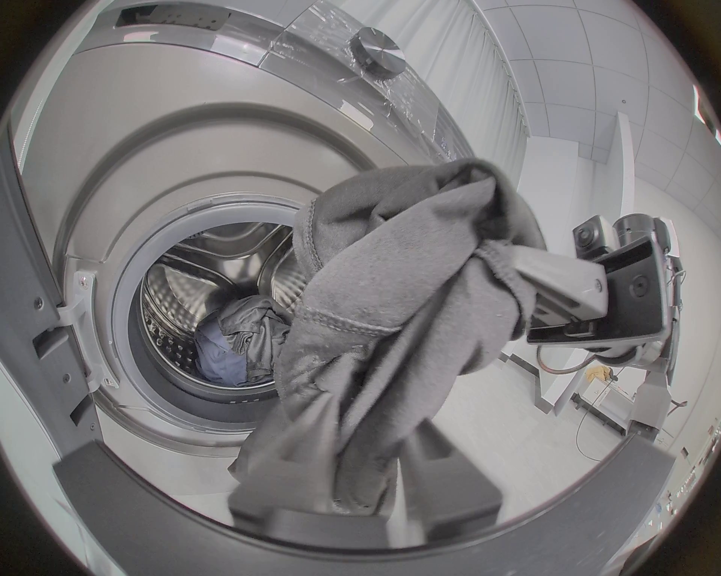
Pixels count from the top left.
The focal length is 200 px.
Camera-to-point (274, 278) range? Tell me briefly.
About 17.7 in.
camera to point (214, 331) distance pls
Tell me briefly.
Maybe 13.5 in.
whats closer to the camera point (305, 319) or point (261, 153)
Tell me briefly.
It looks like point (305, 319) is nearer.
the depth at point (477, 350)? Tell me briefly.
Approximately 2.4 in.
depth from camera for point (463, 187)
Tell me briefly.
The depth is 2.4 in.
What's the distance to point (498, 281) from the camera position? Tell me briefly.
Close to 2.4 in.
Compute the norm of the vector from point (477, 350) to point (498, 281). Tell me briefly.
That's roughly 1.0 in.
